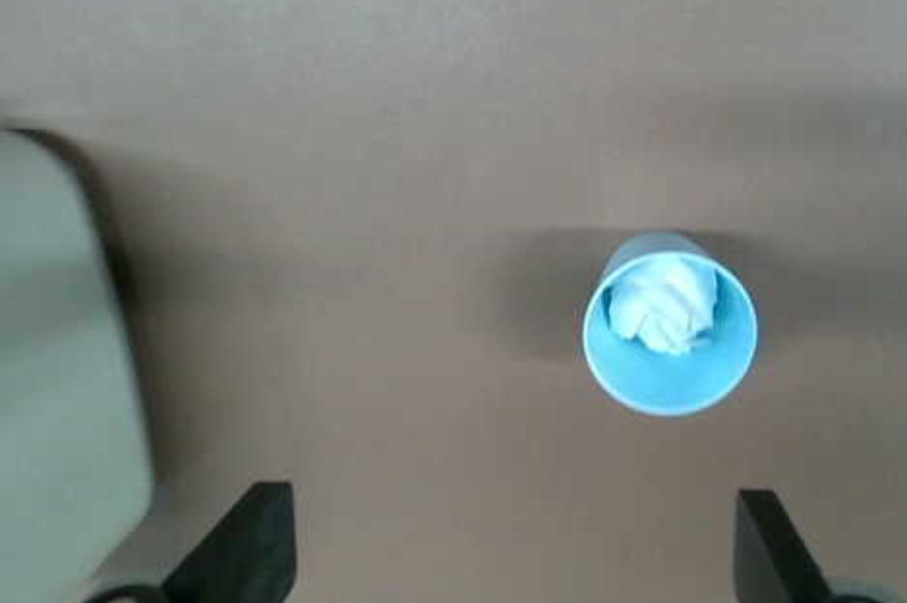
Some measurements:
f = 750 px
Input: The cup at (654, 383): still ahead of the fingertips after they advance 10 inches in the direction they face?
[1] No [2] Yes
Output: 1
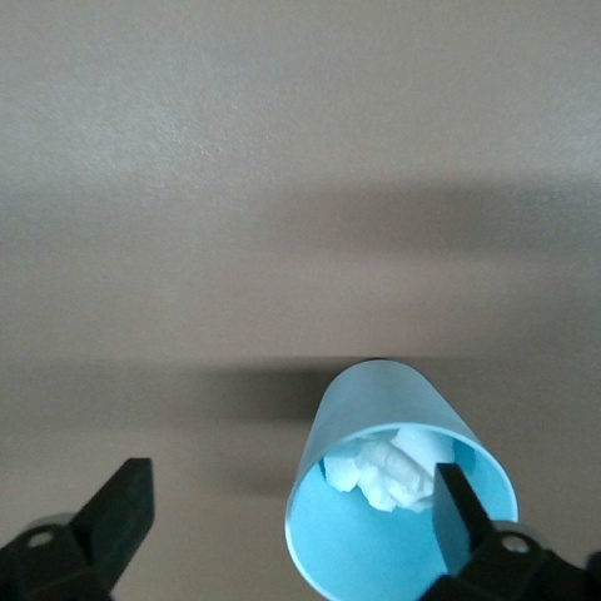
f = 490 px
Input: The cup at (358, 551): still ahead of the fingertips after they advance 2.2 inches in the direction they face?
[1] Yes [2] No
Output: 2
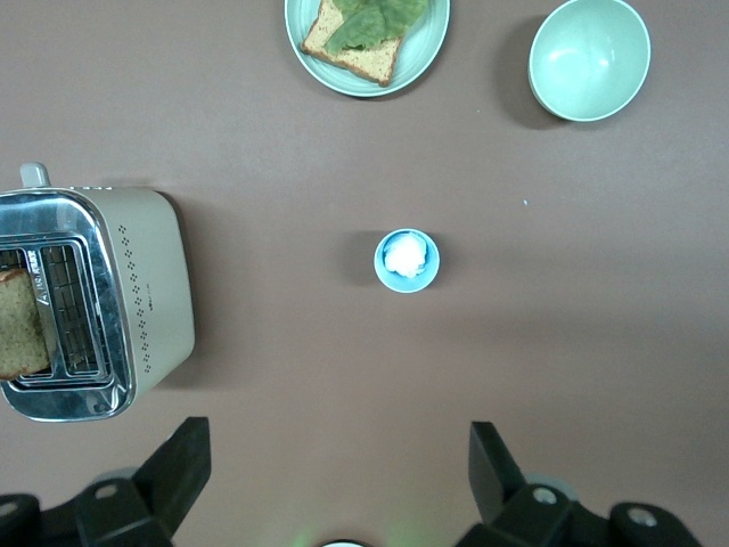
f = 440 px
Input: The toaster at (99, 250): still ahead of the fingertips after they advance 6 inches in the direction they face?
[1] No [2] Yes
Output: 2
